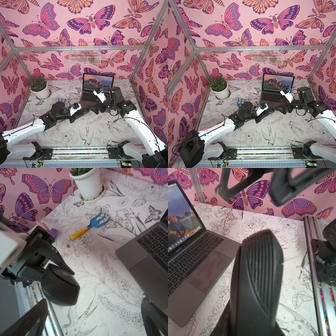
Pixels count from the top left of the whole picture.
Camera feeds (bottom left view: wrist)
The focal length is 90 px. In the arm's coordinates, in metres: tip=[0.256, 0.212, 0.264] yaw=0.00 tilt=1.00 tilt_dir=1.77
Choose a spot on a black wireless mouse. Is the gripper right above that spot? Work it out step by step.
Black wireless mouse: at (62, 289)
Going straight down, the gripper lands at: (116, 306)
Offset right in the image: about -0.044 m
Offset up in the image: about 0.016 m
Image right, in the arm's axes = (cos(yaw), sin(yaw)) = (cos(0.00), sin(0.00)) = (1.000, 0.000)
Image up, in the arm's axes = (-sin(yaw), cos(yaw)) = (0.000, 1.000)
Move = offset right * image right + offset up * image up = -0.044 * (1.000, 0.000) + 0.016 * (0.000, 1.000) = (-0.044, 0.016) m
Goal = tip + move = (0.256, 0.212) + (-0.044, 0.016) = (0.212, 0.228) m
Distance to move = sqrt((-0.044)^2 + 0.016^2) = 0.047 m
Lined up (within 0.02 m)? 0.047 >= 0.02, so no
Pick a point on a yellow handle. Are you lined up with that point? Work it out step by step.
Yellow handle: at (79, 233)
Going straight down, the gripper lands at: (116, 306)
Offset right in the image: about -0.146 m
Offset up in the image: about 0.296 m
Image right, in the arm's axes = (cos(yaw), sin(yaw)) = (cos(0.00), sin(0.00)) = (1.000, 0.000)
Image up, in the arm's axes = (-sin(yaw), cos(yaw)) = (0.000, 1.000)
Move = offset right * image right + offset up * image up = -0.146 * (1.000, 0.000) + 0.296 * (0.000, 1.000) = (-0.146, 0.296) m
Goal = tip + move = (0.256, 0.212) + (-0.146, 0.296) = (0.110, 0.508) m
Distance to move = sqrt((-0.146)^2 + 0.296^2) = 0.330 m
Lined up (within 0.02 m)? 0.330 >= 0.02, so no
